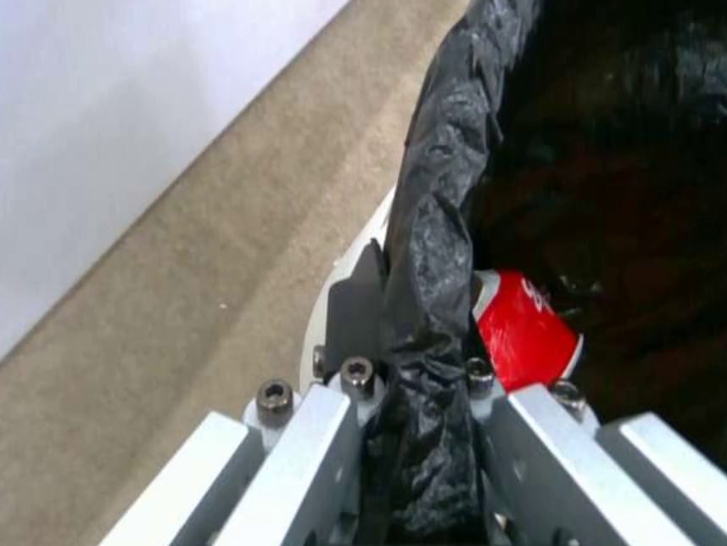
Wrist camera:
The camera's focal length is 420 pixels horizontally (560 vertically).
Is it the spot at pixel [46, 329] or the spot at pixel [181, 211] that's farther from the camera?
the spot at pixel [181, 211]
Please tell me the depth of the spot at pixel [142, 87] as seen from the camera. In centimeters, please.
36.0 cm
Find the distance between the spot at pixel [41, 222] and the spot at pixel [146, 233]. In centimeters, please.
12.4 cm
Which has the larger distance to the camera, the spot at pixel [149, 121] or the spot at pixel [146, 233]?
the spot at pixel [146, 233]
I need to know if the spot at pixel [153, 180] is closer than 81 cm to the camera. Answer yes or no.
yes
What's the distance from my viewpoint to the spot at pixel [41, 222]? In centimeters, please.
34.4 cm
what's the real distance the spot at pixel [181, 211] to the spot at pixel [149, 121]
In centimeters, please.
10.9 cm
